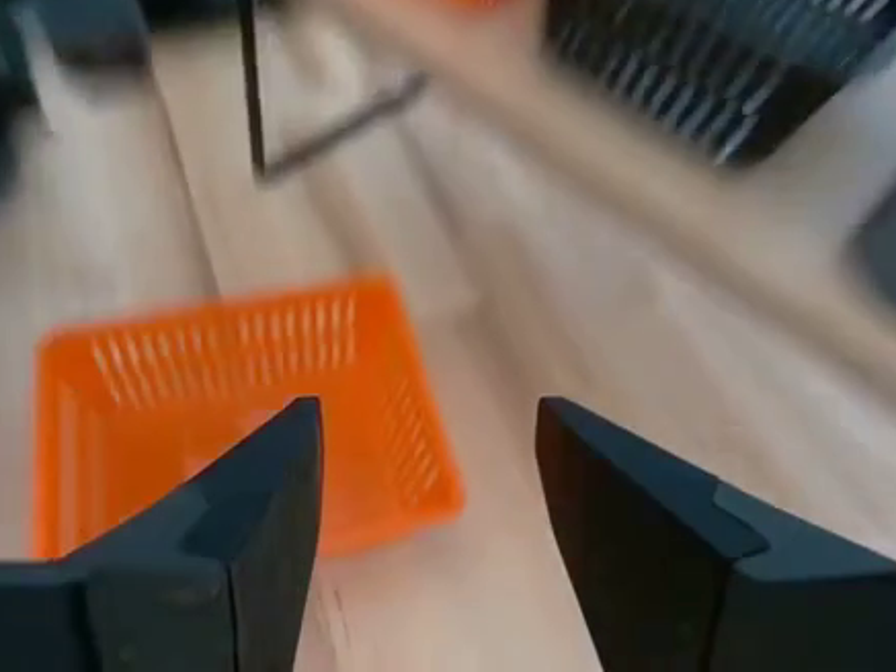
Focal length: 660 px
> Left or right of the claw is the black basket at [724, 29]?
right
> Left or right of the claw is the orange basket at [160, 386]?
left
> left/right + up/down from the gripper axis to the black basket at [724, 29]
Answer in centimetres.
8.9 cm to the right; 6.4 cm up
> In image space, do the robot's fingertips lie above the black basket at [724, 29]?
no
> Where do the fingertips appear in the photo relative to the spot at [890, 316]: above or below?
below
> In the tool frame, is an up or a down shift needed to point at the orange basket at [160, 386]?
down
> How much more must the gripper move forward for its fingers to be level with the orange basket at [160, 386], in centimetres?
17.6 cm
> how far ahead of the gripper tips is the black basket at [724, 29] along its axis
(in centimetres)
10.9 cm
